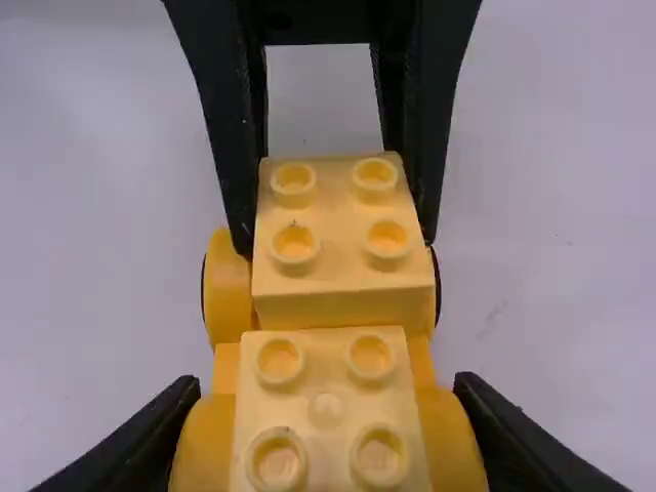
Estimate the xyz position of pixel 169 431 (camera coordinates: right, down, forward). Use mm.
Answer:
(-29, 33, 72)

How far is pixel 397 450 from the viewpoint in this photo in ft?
0.214

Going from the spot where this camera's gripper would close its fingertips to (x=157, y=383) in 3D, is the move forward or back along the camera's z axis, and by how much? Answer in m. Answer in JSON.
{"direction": "forward", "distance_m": 0.018}

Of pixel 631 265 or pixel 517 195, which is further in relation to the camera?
pixel 517 195

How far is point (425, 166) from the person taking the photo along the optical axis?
0.275 ft

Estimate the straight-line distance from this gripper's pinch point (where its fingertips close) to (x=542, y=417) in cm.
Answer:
5.9

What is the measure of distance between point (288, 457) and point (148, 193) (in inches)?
4.96

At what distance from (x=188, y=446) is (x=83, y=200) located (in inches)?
5.06

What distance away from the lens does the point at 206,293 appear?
0.313ft

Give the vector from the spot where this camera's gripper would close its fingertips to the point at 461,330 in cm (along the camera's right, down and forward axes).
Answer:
(4.0, -1.1, 2.7)

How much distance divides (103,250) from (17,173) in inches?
2.49

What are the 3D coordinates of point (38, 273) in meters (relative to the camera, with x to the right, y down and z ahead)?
(-0.099, 0.008, 0.135)

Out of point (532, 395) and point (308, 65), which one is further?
point (308, 65)

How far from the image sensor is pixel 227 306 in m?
0.094

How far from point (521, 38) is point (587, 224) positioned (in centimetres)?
14.2

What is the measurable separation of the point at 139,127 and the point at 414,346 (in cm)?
16.2

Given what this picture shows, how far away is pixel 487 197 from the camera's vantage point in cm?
15.5

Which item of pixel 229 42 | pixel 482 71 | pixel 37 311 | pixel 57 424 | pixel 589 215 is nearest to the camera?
pixel 229 42

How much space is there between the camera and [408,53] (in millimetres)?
81

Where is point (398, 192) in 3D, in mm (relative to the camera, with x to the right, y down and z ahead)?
(15, -13, 87)

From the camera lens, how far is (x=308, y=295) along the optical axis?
7.5cm

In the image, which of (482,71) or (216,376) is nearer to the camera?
(216,376)

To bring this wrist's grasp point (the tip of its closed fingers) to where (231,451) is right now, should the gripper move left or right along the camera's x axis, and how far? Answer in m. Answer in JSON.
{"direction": "left", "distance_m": 0.018}

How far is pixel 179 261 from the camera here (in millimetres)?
138

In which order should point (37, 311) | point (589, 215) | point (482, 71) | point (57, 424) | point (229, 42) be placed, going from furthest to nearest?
point (482, 71) > point (589, 215) > point (37, 311) > point (57, 424) > point (229, 42)

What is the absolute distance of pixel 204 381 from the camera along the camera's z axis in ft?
0.371

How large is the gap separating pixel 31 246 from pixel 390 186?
133mm
